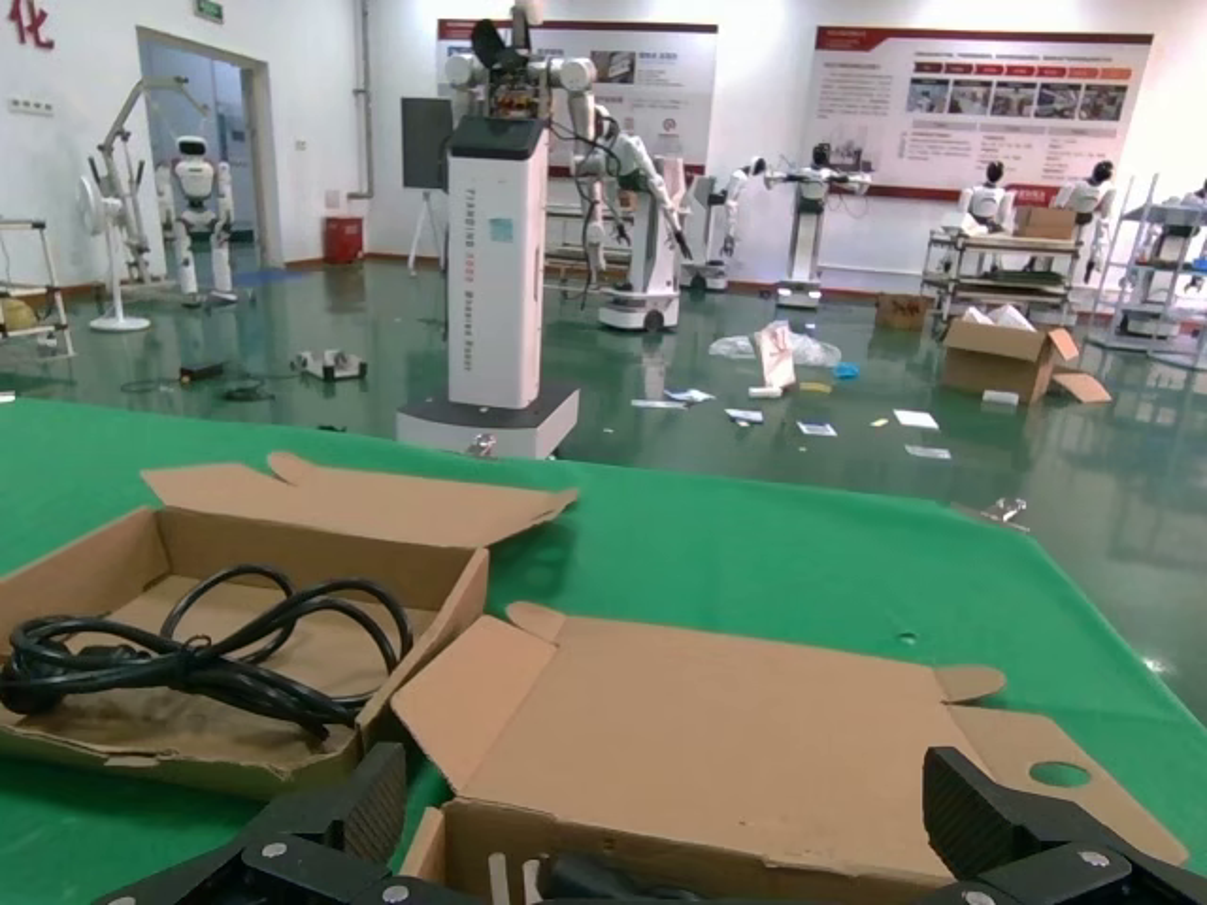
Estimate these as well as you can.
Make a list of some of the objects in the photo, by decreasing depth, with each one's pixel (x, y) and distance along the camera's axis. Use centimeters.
- red box: [344, 236], 684.0 cm
- white humanoid robot: [710, 274], 644.4 cm
- red and white poster: [655, 80], 619.7 cm
- white humanoid robot: [815, 181], 603.6 cm
- red and white poster: [925, 114], 594.3 cm
- white humanoid robot: [649, 296], 541.1 cm
- white robot pedestal: [649, 296], 541.1 cm
- white humanoid robot: [985, 208], 538.4 cm
- open brown cardboard box: [1049, 223], 530.0 cm
- white humanoid robot: [206, 185], 523.2 cm
- white humanoid robot: [1091, 198], 518.5 cm
- white pedestal fan: [100, 213], 501.4 cm
- clear plastic bag: [806, 351], 487.9 cm
- open brown cardboard box: [977, 357], 448.1 cm
- white humanoid robot: [502, 104], 262.9 cm
- open brown cardboard box: [425, 542], 50.7 cm
- coiled black cable: [40, 672], 36.9 cm
- open brown cardboard box: [710, 764], 33.9 cm

